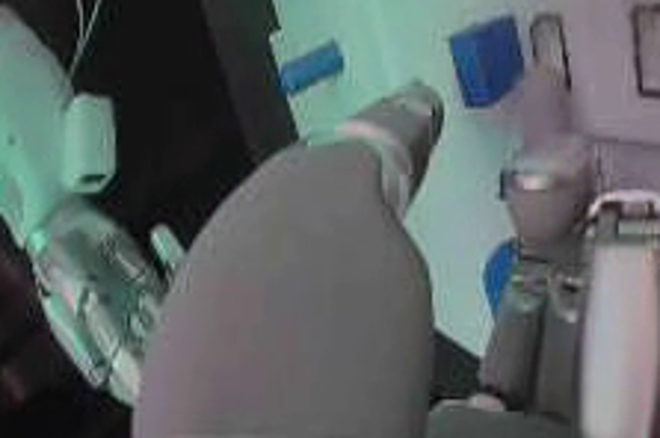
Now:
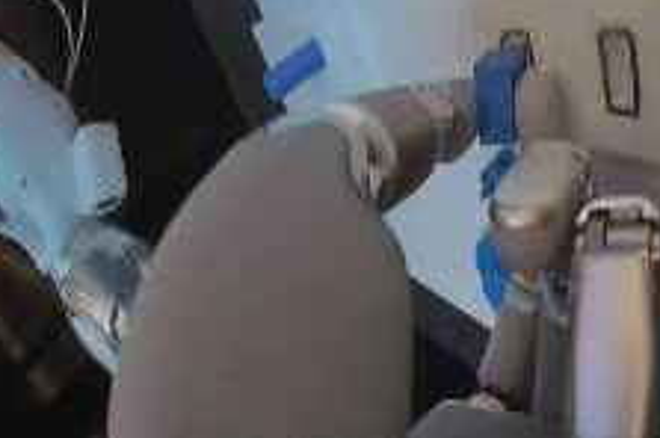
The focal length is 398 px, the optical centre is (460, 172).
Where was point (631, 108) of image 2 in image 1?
out of view
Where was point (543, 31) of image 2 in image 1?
[575, 15]
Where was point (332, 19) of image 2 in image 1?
[355, 17]
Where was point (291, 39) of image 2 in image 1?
[309, 40]
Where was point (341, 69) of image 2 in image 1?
[359, 70]
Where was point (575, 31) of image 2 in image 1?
[608, 13]
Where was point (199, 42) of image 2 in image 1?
[211, 57]
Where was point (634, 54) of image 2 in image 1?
out of view
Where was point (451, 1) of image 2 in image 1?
out of view
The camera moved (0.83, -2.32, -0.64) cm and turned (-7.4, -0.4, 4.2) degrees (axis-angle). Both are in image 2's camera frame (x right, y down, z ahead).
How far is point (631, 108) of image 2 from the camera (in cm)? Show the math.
Match in image 1: out of view, so can't triangulate
Depth by eye ≈ 11.4 cm
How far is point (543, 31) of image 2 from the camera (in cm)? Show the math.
Match in image 1: (575, 15)
Lens distortion: too large to triangulate
Depth by eye ≈ 12.4 cm
